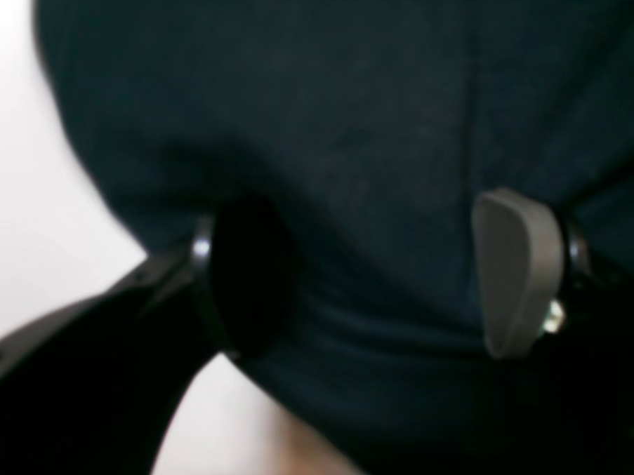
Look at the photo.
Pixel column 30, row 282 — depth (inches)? roughly 5.7 inches
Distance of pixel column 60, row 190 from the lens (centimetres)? roughly 13.0 centimetres
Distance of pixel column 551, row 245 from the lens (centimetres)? roughly 6.4 centimetres
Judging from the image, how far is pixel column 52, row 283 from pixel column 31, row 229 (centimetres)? roughly 1.9 centimetres
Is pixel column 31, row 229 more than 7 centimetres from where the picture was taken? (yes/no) yes
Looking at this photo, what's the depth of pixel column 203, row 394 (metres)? roughly 0.146 metres
